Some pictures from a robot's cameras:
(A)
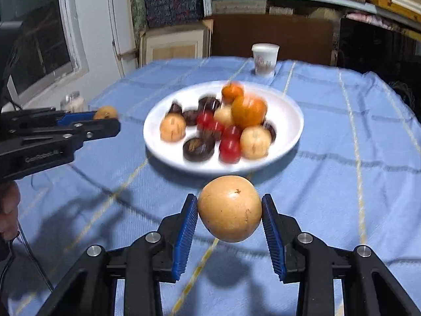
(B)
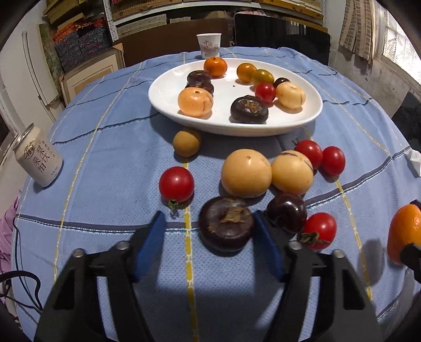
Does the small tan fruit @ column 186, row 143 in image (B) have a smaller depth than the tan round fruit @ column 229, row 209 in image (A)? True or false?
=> false
